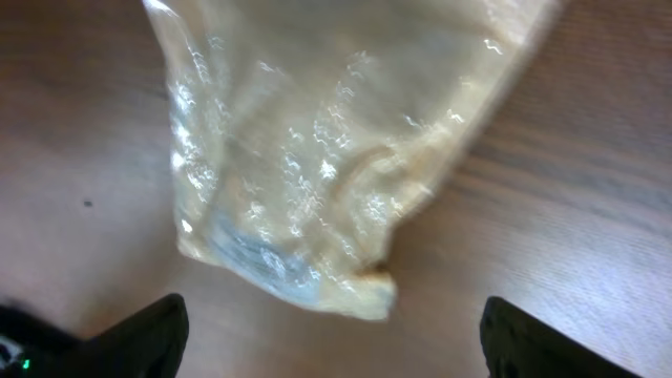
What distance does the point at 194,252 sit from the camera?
252 mm

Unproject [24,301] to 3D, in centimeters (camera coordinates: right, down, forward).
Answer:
(-36.9, 13.7, 40.4)

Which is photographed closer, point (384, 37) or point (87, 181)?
point (384, 37)

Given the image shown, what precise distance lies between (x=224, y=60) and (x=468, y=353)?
21.5 centimetres

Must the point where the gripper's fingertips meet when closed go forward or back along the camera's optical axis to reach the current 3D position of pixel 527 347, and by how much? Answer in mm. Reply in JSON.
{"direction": "back", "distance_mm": 24}

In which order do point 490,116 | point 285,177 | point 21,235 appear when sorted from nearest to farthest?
point 490,116 → point 285,177 → point 21,235

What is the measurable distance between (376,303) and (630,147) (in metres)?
0.147

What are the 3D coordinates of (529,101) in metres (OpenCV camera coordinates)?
(0.080, -0.035, 0.137)

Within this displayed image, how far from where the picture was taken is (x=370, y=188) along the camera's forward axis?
0.178 metres

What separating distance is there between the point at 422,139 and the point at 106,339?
137 mm

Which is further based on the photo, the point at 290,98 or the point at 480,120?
the point at 290,98

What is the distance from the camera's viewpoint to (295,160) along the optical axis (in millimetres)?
188

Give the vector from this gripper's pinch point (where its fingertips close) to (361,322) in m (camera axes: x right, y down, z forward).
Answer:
(0.019, 0.053, 0.126)

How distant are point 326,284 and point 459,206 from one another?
0.319 ft

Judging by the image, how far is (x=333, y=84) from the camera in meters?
0.163

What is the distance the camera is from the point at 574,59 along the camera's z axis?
4.97 inches

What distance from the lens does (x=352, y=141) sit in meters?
0.171

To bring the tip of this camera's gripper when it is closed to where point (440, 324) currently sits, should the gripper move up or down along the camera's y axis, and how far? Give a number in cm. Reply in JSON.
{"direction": "down", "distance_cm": 4.5}

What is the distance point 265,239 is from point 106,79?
0.469 feet

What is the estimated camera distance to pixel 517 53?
0.432 feet

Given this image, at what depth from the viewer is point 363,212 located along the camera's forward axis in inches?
7.31

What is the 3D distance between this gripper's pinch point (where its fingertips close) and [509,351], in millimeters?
44

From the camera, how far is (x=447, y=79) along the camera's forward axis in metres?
0.144

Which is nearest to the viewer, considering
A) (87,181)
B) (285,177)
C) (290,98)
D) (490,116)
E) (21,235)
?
(490,116)

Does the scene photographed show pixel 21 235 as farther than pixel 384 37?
Yes

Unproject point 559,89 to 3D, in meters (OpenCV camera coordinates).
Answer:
(0.088, -0.038, 0.132)

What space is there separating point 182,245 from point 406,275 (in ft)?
0.546
